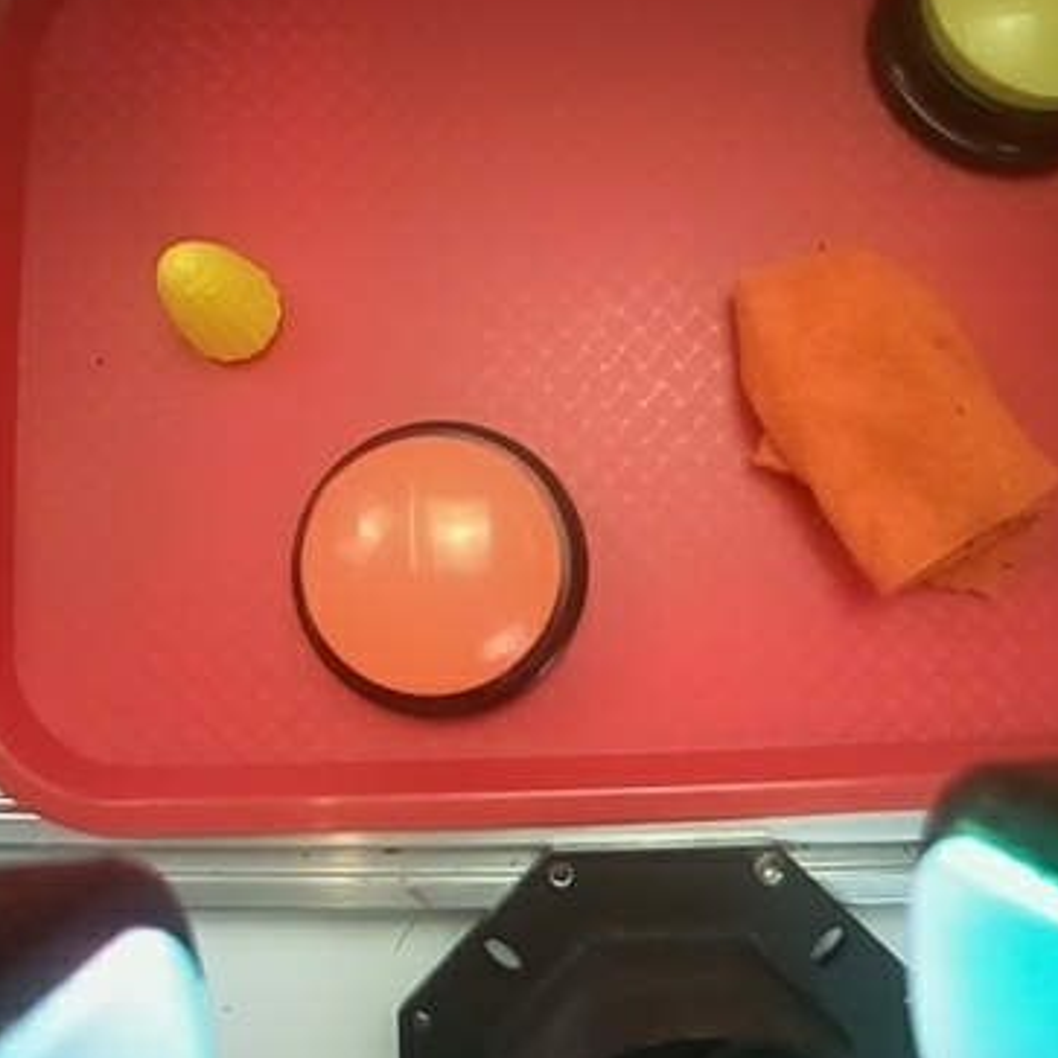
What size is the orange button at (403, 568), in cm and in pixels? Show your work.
True size ≈ 8.1 cm
Opposite edges: (295, 568), (584, 568)
Size in the image = 584 − 295 = 289 px
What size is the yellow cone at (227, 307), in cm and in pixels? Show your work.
True size ≈ 4.0 cm
Opposite edges: (168, 248), (265, 345)
Size in the image = √((265 − 168)² + (345 − 248)²) = 137 px
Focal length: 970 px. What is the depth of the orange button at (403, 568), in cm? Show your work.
Distance = focal length × true size ÷ size in the image = 970 × 8.1 ÷ 289 = 27.2 cm
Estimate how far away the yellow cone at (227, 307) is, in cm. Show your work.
Distance = focal length × true size ÷ size in the image = 970 × 4.0 ÷ 137 = 28.3 cm
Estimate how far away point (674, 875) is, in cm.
28.3
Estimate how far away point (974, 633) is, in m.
0.304
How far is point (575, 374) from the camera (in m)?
0.305
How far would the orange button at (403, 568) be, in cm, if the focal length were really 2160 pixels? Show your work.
Distance = focal length × true size ÷ size in the image = 2160 × 8.1 ÷ 289 = 60.5 cm
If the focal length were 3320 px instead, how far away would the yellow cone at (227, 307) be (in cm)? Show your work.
Distance = focal length × true size ÷ size in the image = 3320 × 4.0 ÷ 137 = 96.9 cm
